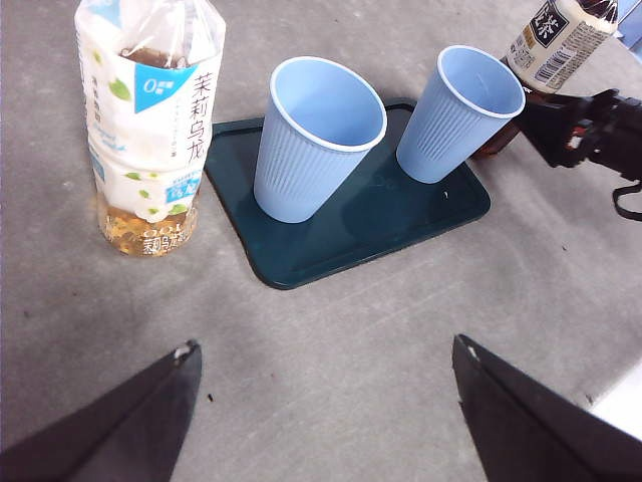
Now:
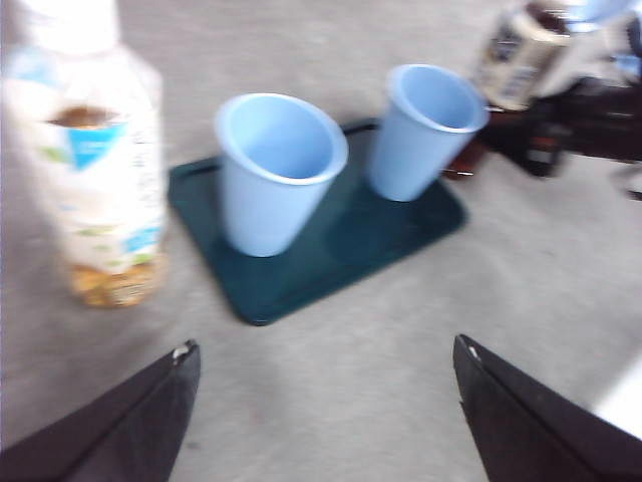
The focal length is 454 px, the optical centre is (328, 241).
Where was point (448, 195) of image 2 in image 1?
[474, 181]
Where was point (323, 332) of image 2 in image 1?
[342, 302]
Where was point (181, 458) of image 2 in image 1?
[200, 407]
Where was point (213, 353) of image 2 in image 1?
[234, 311]
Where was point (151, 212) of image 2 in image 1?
[196, 163]
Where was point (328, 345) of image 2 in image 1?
[346, 315]
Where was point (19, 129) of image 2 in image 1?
[85, 60]
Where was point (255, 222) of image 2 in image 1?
[288, 186]
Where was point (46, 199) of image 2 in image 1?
[97, 137]
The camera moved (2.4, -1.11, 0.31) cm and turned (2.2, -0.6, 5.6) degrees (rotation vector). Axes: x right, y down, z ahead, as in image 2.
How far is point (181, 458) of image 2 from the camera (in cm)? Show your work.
In image 1: (200, 407)
Lens distortion: small
With the camera's turn undone = (200, 407) rotated by (-2.2, 0.6, -5.6) degrees = (221, 438)
Shift in x = 221 − 181 = 40 px
Pixels from centre = 221 − 328 = -107 px
Depth = (focal length × move right − pixels from centre × move ahead) / shift = (454 × 2.4 − (-107) × 0.31) / 40 = (1089.6 − (-33.17)) / 40 = 1122.77 / 40 = 28.1 cm
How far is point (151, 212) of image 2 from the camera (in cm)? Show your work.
In image 1: (196, 163)
Lens distortion: small
With the camera's turn undone = (196, 163) rotated by (-2.2, 0.6, -5.6) degrees = (196, 194)
Shift in x = 196 − 151 = 45 px
Pixels from centre = 196 − 328 = -132 px
Depth = (focal length × move right − pixels from centre × move ahead) / shift = (454 × 2.4 − (-132) × 0.31) / 45 = (1089.6 − (-40.92)) / 45 = 1130.52 / 45 = 25.1 cm
